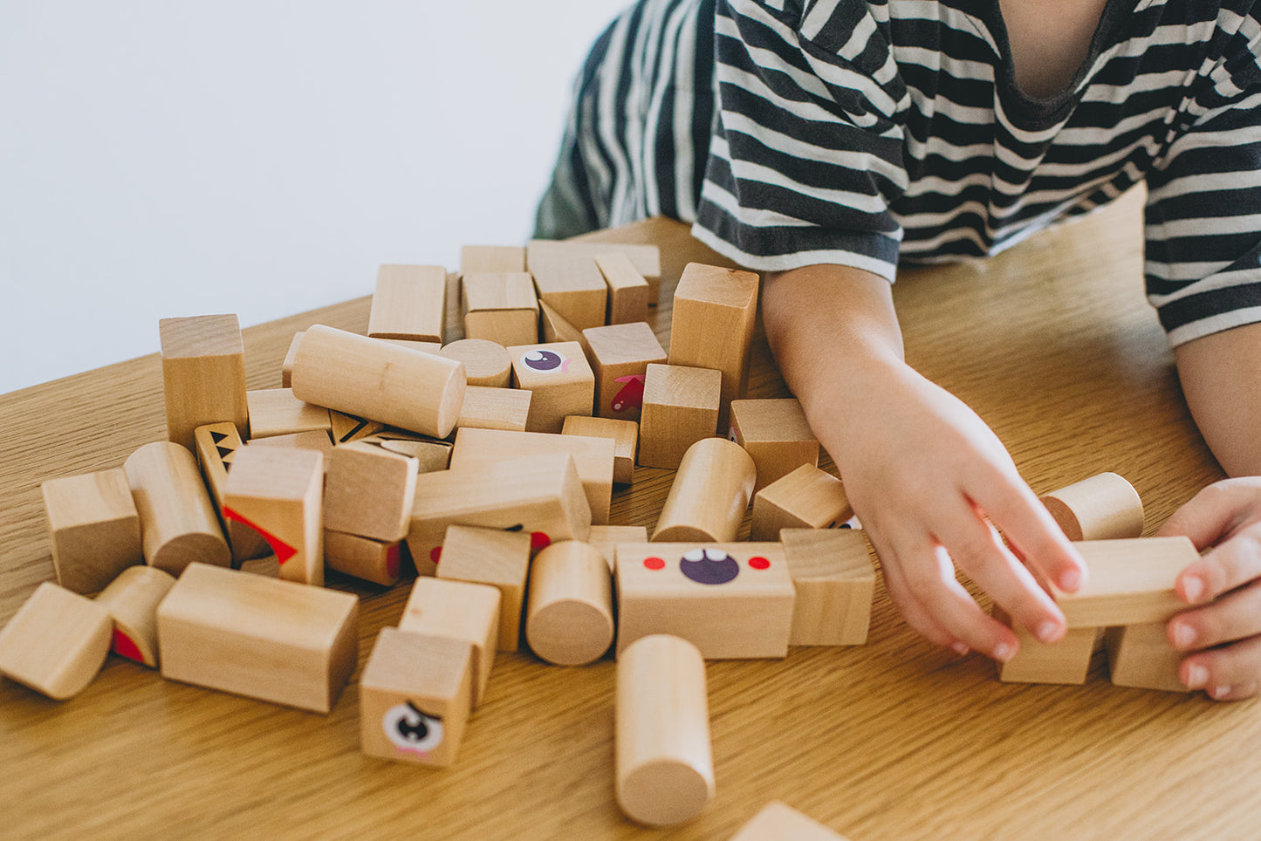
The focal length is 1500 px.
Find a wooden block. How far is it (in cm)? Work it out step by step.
Pixel: (258, 637)
Opposite edges: (158, 617), (357, 657)
Apparent size = √((357 − 158)² + (657 − 617)²) = 203 px
Real size ≈ 6.0 cm
Depth = focal length × real size / apparent size = 1500 × 6.0 / 203 = 44.3 cm
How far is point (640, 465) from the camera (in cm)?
54.6
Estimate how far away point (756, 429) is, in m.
0.533
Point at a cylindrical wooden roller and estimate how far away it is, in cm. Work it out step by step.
Pixel: (662, 733)
Opposite edges: (660, 634), (665, 823)
Apparent size = √((665 − 660)² + (823 − 634)²) = 189 px
Real size ≈ 5.3 cm
Depth = focal length × real size / apparent size = 1500 × 5.3 / 189 = 42.1 cm
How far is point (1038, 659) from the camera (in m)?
0.464
